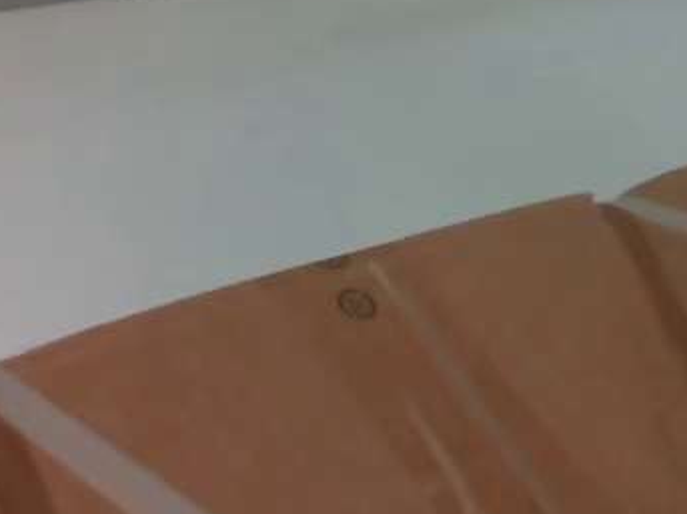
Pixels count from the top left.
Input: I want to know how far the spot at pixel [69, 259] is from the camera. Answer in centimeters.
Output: Estimated at 49.3 cm.
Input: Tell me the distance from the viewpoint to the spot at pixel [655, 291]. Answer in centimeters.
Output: It's roughly 56.1 cm from the lens.
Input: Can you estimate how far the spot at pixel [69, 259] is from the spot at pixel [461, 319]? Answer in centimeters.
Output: Roughly 16.2 cm.
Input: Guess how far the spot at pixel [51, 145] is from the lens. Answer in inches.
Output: That's 21.4 in.
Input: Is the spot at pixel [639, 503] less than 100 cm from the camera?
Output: yes
